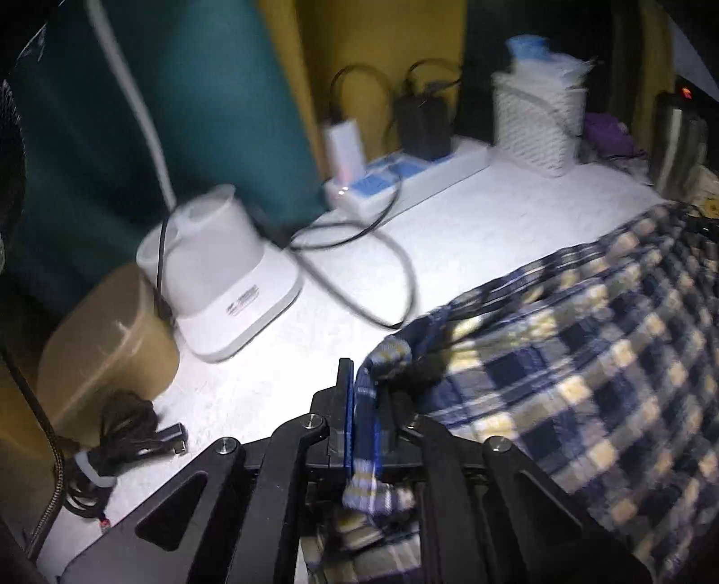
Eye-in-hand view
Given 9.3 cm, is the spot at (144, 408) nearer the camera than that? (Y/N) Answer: N.
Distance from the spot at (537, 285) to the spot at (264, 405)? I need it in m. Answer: Roughly 0.185 m.
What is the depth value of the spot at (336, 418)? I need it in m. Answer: Roughly 0.082 m.
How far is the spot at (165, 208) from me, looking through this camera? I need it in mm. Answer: Roughly 204 mm.
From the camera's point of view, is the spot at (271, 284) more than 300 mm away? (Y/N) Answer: N.
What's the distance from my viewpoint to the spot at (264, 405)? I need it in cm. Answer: Roughly 15.0 cm.
